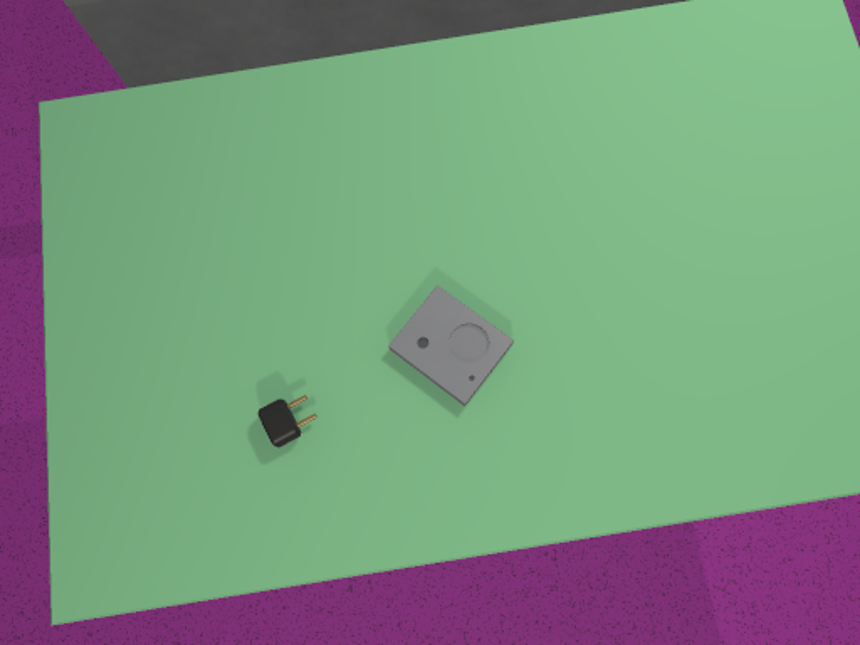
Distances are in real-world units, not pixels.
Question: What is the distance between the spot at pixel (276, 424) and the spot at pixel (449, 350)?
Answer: 164 mm

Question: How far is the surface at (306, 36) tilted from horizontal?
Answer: 90°

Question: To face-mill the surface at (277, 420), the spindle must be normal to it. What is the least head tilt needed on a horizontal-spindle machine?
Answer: 89°

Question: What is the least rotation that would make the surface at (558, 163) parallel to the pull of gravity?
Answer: 90°

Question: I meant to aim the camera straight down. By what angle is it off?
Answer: 15°

